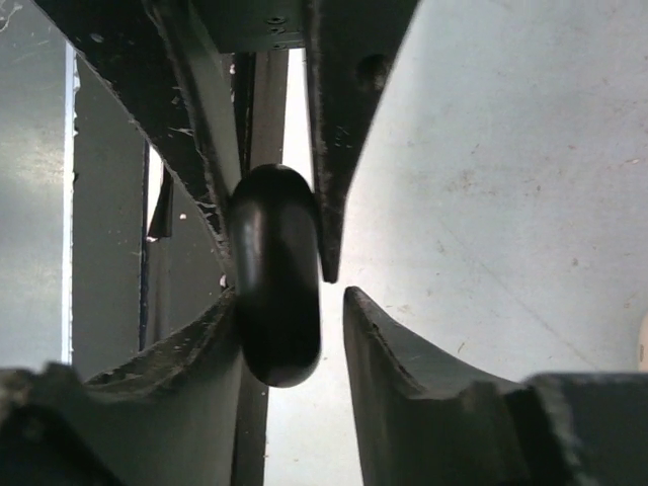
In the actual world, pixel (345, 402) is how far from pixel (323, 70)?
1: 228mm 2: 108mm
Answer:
1: 228mm
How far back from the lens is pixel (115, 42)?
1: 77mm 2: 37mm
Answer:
1: 77mm
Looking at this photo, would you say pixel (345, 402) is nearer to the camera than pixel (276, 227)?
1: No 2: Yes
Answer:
1: No
